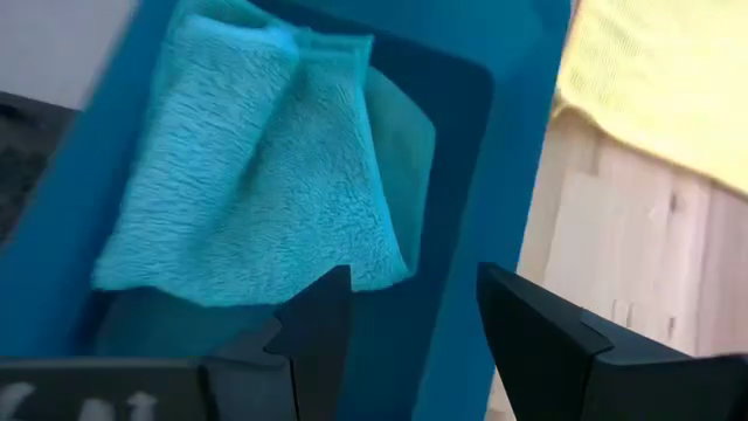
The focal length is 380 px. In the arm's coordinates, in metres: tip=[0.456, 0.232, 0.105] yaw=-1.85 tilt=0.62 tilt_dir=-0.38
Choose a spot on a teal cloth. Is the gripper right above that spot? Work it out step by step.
Teal cloth: at (278, 181)
Going straight down, the gripper lands at: (384, 298)
Offset right in the image: about -0.054 m
Offset up in the image: about 0.054 m
Image right, in the arm's axes = (cos(yaw), sin(yaw)) = (cos(-1.85), sin(-1.85)) = (-0.276, -0.961)
Image up, in the arm's axes = (-sin(yaw), cos(yaw)) = (0.961, -0.276)
Move = offset right * image right + offset up * image up = -0.054 * (-0.276, -0.961) + 0.054 * (0.961, -0.276) = (0.067, 0.037) m
New position = tip + move = (0.456, 0.232) + (0.067, 0.037) = (0.523, 0.269) m
Length of the move = sqrt(0.067^2 + 0.037^2) = 0.077 m
Lined up (within 0.02 m)? 0.077 >= 0.02, so no
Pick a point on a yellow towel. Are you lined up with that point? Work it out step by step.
Yellow towel: at (652, 75)
Going straight down, the gripper lands at: (384, 298)
Offset right in the image: about 0.183 m
Offset up in the image: about 0.146 m
Image right, in the arm's axes = (cos(yaw), sin(yaw)) = (cos(-1.85), sin(-1.85)) = (-0.276, -0.961)
Image up, in the arm's axes = (-sin(yaw), cos(yaw)) = (0.961, -0.276)
Move = offset right * image right + offset up * image up = 0.183 * (-0.276, -0.961) + 0.146 * (0.961, -0.276) = (0.090, -0.216) m
New position = tip + move = (0.456, 0.232) + (0.090, -0.216) = (0.546, 0.016) m
Length of the move = sqrt(0.090^2 + (-0.216)^2) = 0.234 m
Lined up (within 0.02 m)? 0.234 >= 0.02, so no
